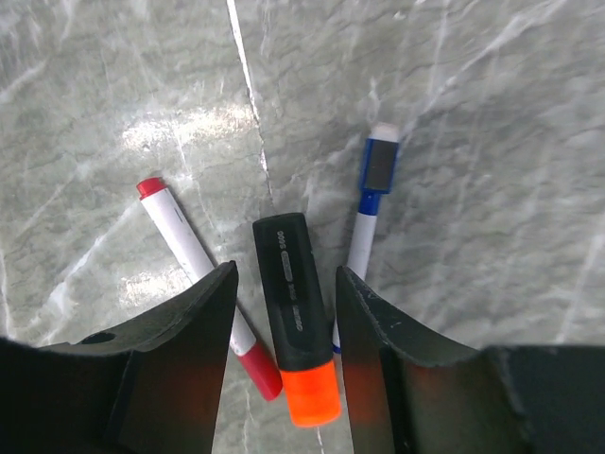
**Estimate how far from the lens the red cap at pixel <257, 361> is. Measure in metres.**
Estimated at 0.183 metres.

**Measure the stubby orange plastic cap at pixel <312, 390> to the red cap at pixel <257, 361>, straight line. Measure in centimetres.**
Somewhere around 3.0 centimetres.

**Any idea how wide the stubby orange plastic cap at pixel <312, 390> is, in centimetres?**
2.6 centimetres or so.

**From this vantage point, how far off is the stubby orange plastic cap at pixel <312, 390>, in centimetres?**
About 17.7 centimetres from the camera.

